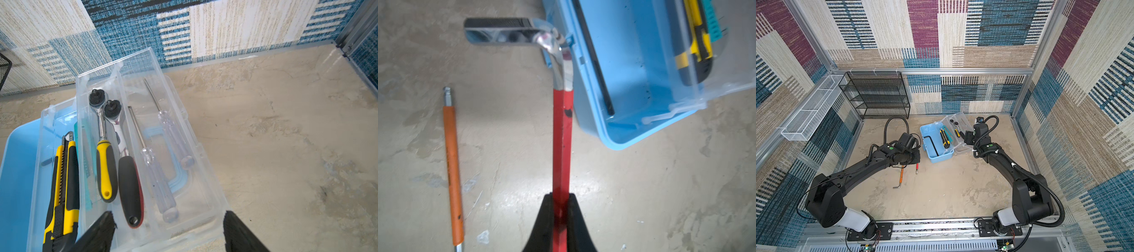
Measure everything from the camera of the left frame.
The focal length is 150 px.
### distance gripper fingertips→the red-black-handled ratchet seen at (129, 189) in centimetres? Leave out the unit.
6.5

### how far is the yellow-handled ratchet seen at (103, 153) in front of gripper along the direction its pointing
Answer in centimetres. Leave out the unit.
8.5

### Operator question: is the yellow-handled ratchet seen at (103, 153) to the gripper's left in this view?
yes

